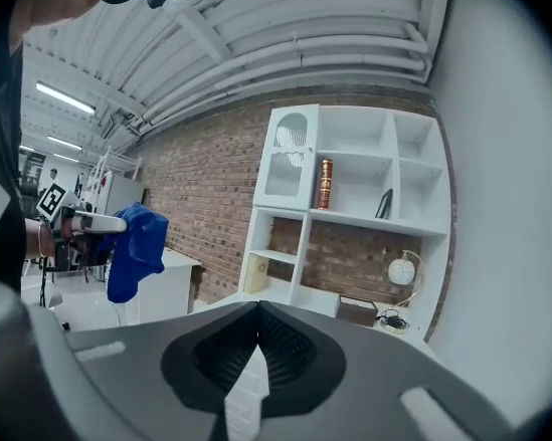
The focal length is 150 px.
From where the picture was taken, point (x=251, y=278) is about 0.781 m away.
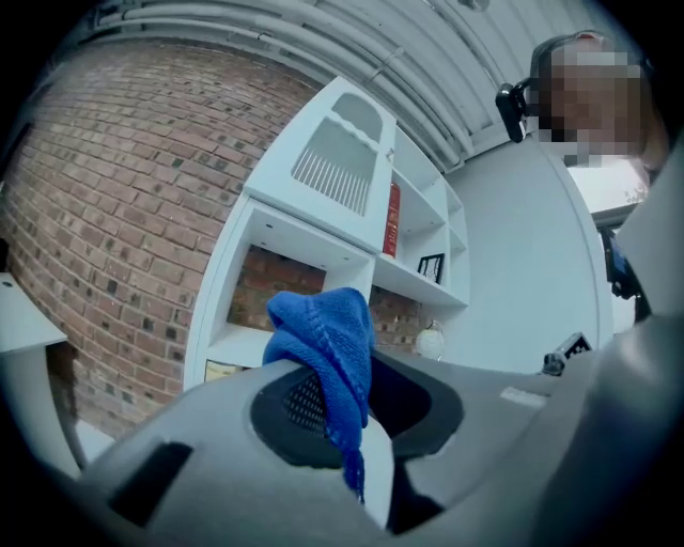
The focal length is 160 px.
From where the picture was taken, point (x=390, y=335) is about 0.801 m away.
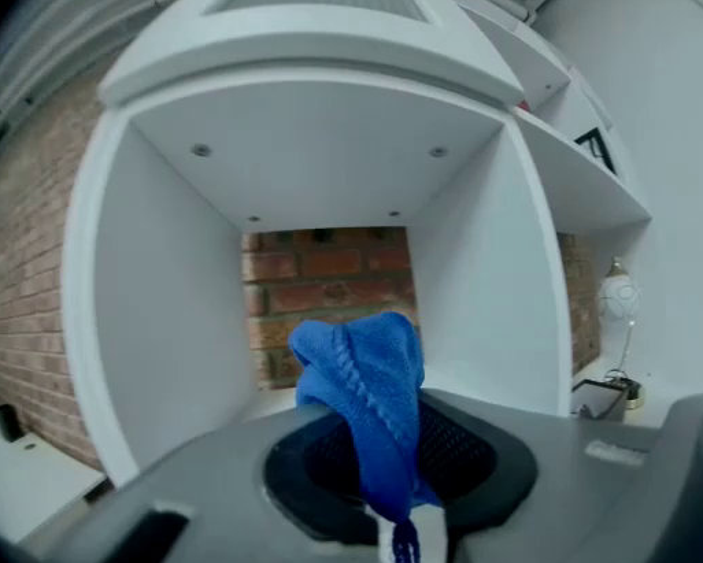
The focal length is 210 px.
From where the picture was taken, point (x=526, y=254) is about 0.114 m away.
